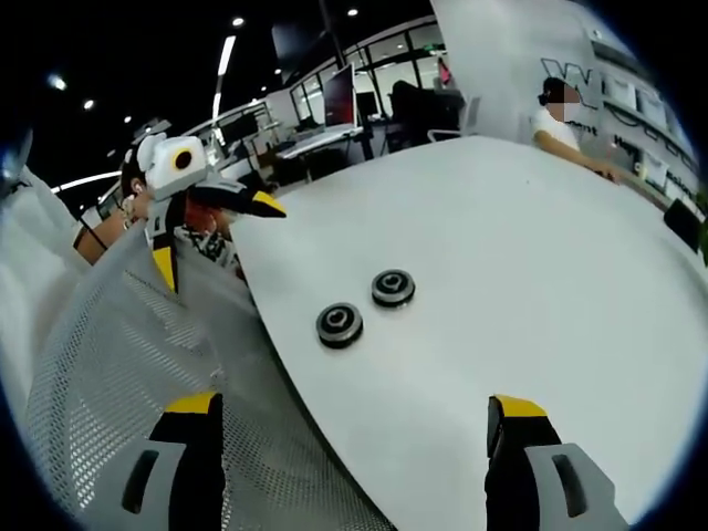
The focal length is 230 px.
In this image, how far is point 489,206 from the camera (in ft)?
1.13

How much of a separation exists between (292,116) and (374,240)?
5.04 metres

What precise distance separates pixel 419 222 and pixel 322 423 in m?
0.30

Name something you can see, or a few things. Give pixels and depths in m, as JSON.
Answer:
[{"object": "desk monitor", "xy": [337, 94], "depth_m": 0.637}]

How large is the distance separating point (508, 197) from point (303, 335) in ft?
1.40

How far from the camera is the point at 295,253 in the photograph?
0.34 metres

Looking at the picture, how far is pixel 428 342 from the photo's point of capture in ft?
0.63

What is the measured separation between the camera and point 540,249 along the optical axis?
243 mm

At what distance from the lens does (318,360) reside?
0.663 ft

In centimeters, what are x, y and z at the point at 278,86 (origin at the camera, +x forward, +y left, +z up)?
(334.9, 159.3, 399.0)

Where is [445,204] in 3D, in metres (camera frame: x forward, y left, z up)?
(0.372, -0.155, 0.136)

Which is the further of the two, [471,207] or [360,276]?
[471,207]

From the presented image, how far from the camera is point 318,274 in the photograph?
294 mm

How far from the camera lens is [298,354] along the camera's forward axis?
21.1cm

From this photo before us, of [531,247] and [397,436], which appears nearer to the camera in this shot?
[397,436]

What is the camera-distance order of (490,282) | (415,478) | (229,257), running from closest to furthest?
(415,478), (490,282), (229,257)

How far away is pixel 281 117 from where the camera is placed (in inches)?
147.68

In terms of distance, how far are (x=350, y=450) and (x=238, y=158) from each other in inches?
158.61
